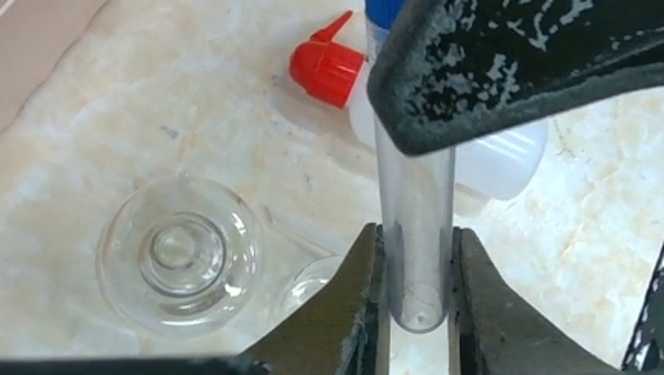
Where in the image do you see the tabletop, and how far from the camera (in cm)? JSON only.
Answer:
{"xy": [66, 99], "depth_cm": 38.4}

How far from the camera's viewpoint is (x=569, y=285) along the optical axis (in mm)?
409

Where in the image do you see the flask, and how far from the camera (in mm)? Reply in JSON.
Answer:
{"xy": [179, 254], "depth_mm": 356}

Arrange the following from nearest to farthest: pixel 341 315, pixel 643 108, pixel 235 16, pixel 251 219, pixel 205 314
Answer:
1. pixel 341 315
2. pixel 205 314
3. pixel 251 219
4. pixel 235 16
5. pixel 643 108

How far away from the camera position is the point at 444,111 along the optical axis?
7.7cm

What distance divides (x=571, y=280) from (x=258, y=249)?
19.5 cm

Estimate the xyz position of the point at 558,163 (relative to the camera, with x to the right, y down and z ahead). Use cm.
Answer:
(14.9, -1.6, 42.3)

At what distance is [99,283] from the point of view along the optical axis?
0.368m

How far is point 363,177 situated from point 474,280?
29.5 centimetres

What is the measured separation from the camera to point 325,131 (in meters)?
0.402

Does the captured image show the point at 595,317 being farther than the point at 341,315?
Yes

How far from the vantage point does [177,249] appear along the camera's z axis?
1.172 feet

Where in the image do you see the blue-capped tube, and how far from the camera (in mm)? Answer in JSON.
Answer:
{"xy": [412, 194], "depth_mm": 108}

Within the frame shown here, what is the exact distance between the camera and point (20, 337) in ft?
1.182

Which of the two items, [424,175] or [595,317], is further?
[595,317]

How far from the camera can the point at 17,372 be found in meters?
0.037

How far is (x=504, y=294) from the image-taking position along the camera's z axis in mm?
101

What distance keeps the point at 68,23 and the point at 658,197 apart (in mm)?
375

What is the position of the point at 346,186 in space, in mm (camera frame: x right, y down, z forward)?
(10, -1, 398)
